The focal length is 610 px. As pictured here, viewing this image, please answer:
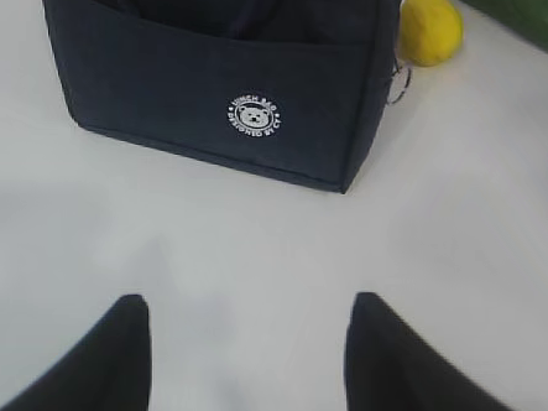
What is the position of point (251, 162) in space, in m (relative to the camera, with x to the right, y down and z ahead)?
(-0.016, -0.030, 0.430)

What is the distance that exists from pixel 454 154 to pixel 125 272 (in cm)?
25.3

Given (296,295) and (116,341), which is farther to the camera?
(296,295)

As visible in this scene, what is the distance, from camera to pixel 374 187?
0.439 meters

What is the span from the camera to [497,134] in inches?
18.56

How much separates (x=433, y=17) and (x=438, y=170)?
0.428ft

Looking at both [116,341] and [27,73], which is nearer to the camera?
[116,341]

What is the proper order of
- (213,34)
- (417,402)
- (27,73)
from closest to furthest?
1. (417,402)
2. (213,34)
3. (27,73)

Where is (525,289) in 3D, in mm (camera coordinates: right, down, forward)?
(156, 52, 397)

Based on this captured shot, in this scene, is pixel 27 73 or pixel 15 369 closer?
pixel 15 369

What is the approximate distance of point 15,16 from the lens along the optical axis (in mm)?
539

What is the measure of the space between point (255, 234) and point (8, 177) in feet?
0.615

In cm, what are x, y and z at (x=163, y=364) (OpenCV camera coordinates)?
(-6.5, 9.4, 36.1)

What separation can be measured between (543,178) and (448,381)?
39.9 cm

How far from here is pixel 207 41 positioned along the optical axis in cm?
35.0

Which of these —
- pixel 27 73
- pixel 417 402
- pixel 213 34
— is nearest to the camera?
pixel 417 402

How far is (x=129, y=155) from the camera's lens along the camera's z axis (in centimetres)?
45.0

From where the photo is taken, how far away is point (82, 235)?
40.9 cm

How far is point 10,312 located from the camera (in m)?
0.376

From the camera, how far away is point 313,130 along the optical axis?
1.273ft

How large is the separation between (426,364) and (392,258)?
32.0cm

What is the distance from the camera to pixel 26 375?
354 mm

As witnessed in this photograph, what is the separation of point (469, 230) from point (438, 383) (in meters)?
0.351
